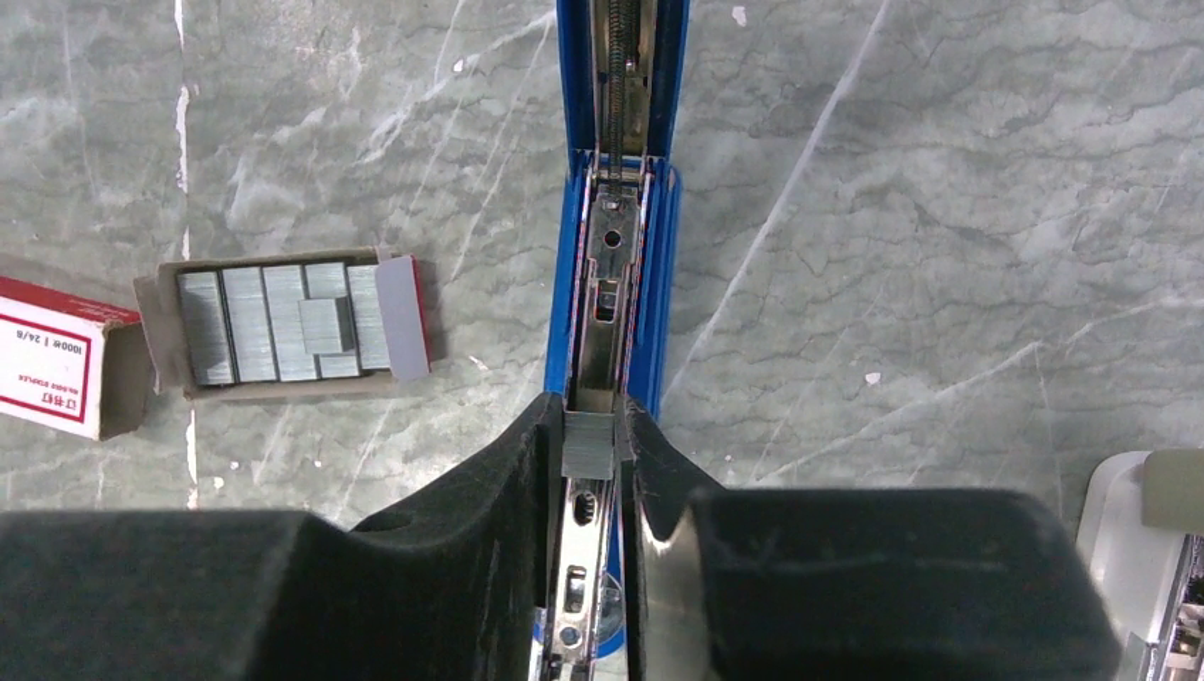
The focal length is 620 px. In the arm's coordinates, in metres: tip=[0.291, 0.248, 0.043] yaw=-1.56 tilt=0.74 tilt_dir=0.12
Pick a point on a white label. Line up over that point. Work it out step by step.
White label: pixel (43, 368)
Spot straight below the gripper: (592, 408)
Error right in the picture ≈ -0.167 m
Error up in the picture ≈ 0.004 m
Picture right, in the arm's axes = (cos(yaw), sin(yaw)) = (cos(-1.56), sin(-1.56)) = (0.011, -1.000)
Picture up, in the arm's axes = (-sin(yaw), cos(yaw)) = (1.000, 0.011)
Move = error right · picture right + error up · picture up = -0.167 · (0.011, -1.000) + 0.004 · (1.000, 0.011) = (0.002, 0.167) m
Target = tip + move = (0.291, 0.248) + (0.002, 0.167) = (0.293, 0.415) m
Distance to move = √(0.002² + 0.167²) = 0.167 m
Lined up already (within 0.02 m)? 0.167 ≥ 0.02, so no
